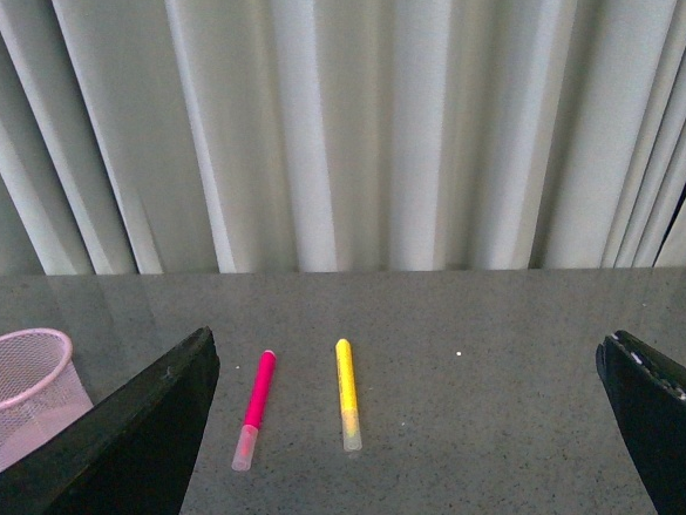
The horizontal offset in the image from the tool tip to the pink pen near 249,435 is 0.11 m to the left.
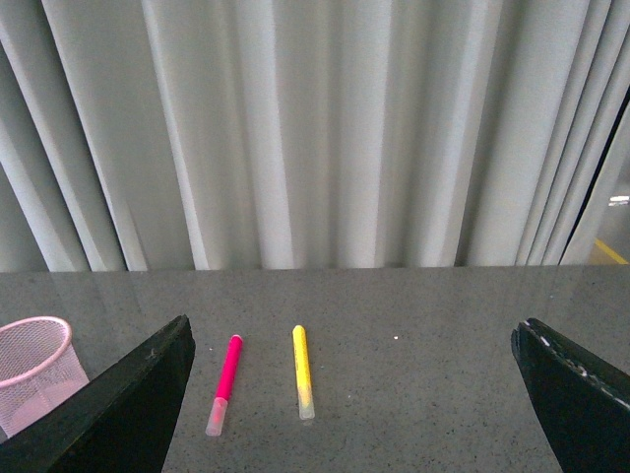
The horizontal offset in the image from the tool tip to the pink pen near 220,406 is 0.11 m to the left.
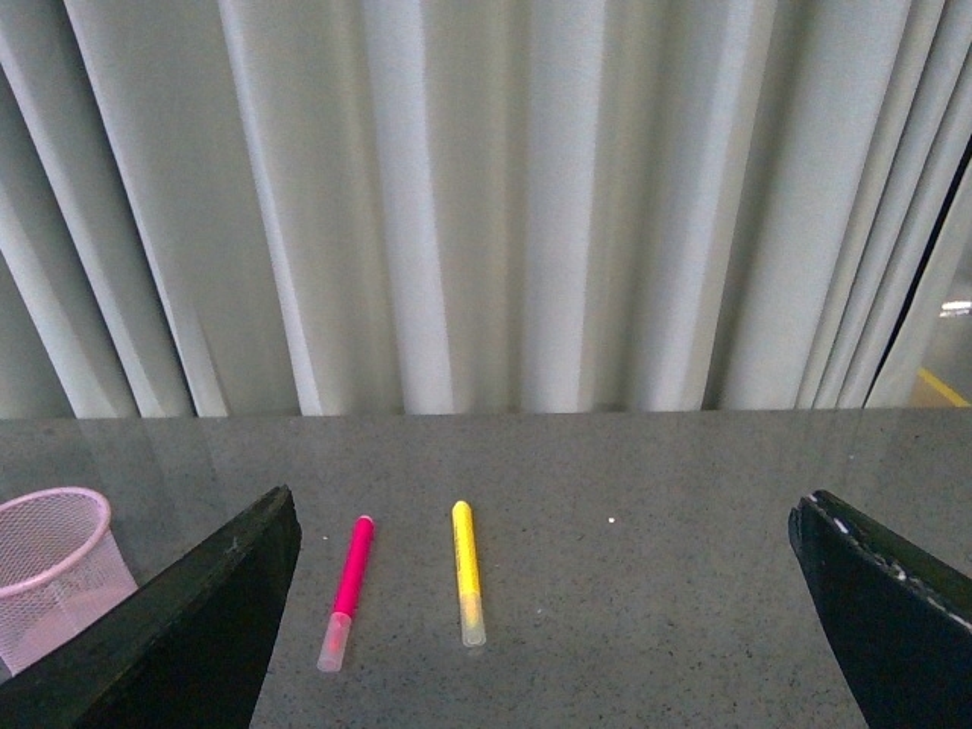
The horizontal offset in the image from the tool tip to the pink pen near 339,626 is 0.11 m to the left.
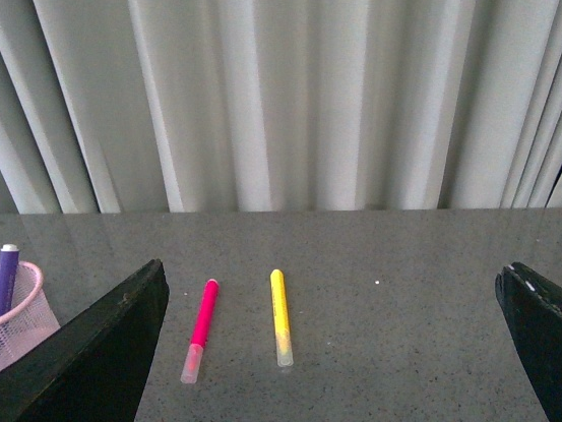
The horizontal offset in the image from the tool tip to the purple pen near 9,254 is 0.26 m to the left.
